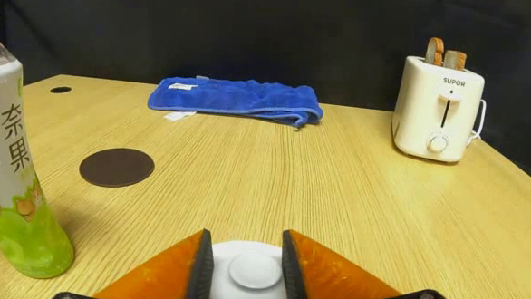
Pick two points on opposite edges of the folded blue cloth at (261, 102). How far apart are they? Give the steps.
True span ≈ 33.1 cm
Endpoints: (153, 91), (322, 109)
Span in pixels = √((322 - 153)² + (109 - 91)²) = 170 px
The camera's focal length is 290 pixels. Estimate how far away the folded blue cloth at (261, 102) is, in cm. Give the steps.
Depth = focal length · true span / span in pixels = 290 · 33.1 / 170 = 56.5 cm
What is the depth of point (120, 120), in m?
0.451
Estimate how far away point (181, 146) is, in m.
0.382
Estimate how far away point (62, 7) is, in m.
0.666
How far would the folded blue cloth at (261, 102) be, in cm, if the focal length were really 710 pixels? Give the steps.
Depth = focal length · true span / span in pixels = 710 · 33.1 / 170 = 138.2 cm
